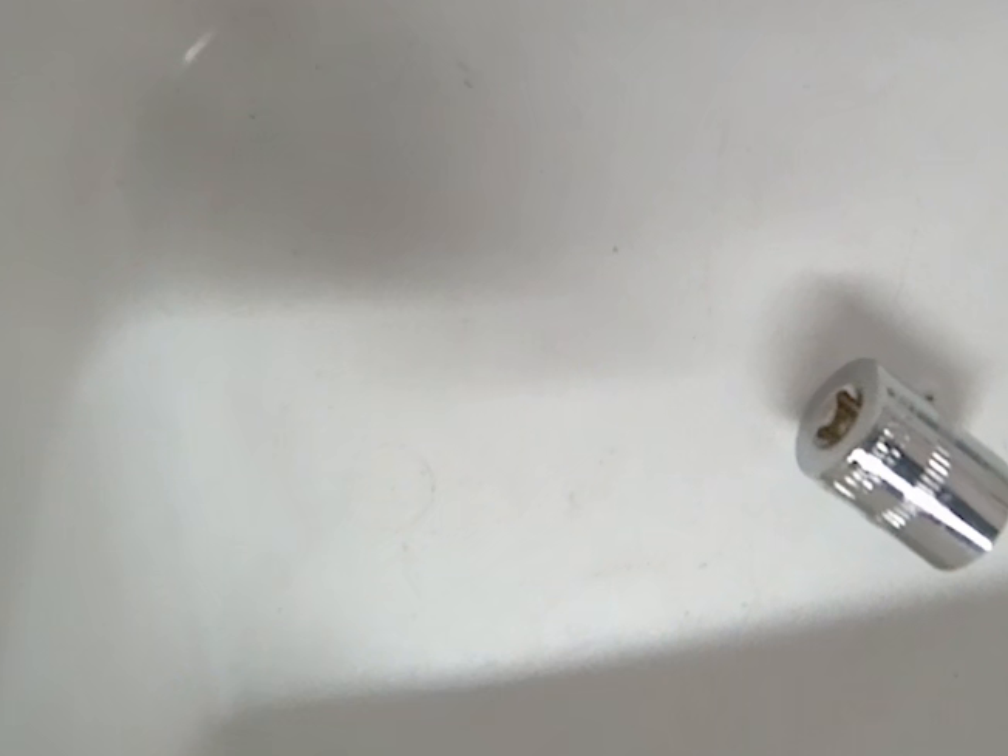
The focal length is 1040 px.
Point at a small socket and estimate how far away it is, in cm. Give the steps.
Location: (909, 472)
Opposite edges: (812, 397), (999, 532)
Size in the image = √((999 - 812)² + (532 - 397)²) = 231 px
Physical size ≈ 3.2 cm
Distance = focal length · physical size / size in the image = 1040 · 3.2 / 231 = 14.4 cm
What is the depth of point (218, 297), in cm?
13.0
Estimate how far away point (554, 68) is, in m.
0.132
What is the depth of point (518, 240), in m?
0.136
